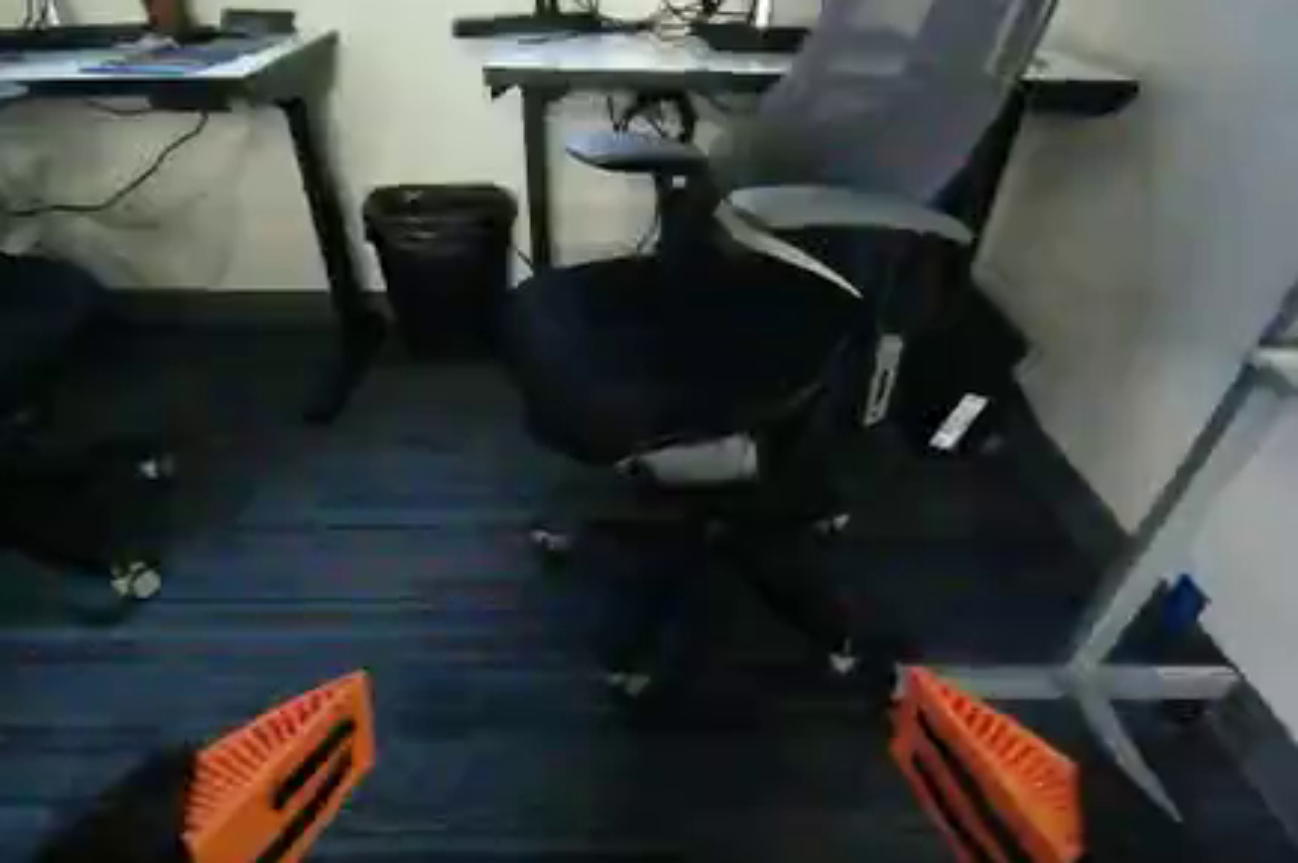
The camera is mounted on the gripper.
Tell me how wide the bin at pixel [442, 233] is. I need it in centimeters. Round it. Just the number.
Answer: 32
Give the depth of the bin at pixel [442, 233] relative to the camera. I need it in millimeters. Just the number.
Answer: 1786
